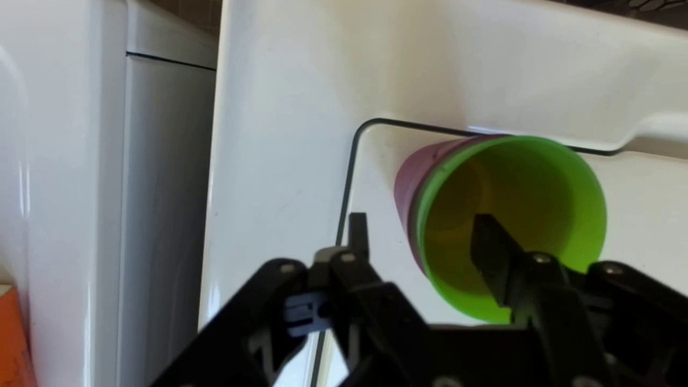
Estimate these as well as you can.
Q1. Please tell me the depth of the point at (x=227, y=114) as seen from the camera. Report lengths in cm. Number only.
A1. 23.0

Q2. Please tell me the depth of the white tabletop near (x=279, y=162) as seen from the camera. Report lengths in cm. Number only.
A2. 24.3

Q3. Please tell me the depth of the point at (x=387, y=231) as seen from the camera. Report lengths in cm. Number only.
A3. 26.4

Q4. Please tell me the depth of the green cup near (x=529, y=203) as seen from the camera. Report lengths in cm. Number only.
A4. 21.5

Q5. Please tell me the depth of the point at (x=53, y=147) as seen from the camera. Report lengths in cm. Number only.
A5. 22.6

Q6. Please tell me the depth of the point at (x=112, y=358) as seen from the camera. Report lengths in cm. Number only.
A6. 29.5

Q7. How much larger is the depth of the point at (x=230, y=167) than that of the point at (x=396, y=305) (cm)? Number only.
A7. 14.4

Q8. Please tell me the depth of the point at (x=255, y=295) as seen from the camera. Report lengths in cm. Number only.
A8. 10.4

